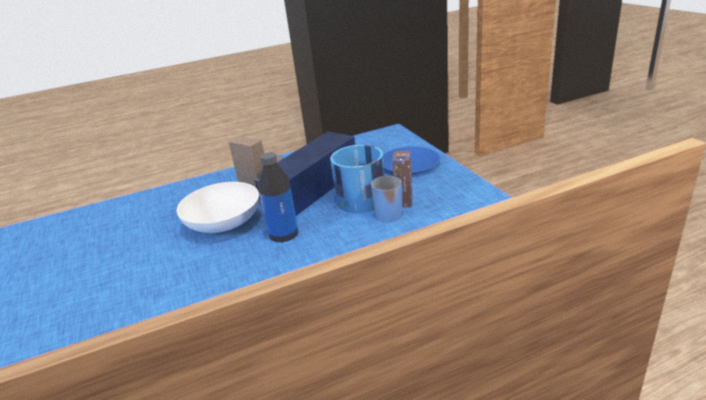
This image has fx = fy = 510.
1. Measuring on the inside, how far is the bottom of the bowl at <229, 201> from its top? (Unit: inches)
2.0
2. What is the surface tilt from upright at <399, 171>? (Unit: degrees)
0
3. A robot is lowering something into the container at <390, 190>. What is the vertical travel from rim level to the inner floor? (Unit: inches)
3.0
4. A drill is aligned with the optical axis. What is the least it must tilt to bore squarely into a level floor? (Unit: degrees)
60
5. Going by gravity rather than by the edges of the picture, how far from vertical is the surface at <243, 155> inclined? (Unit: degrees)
0
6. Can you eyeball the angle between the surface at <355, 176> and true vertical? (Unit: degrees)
0
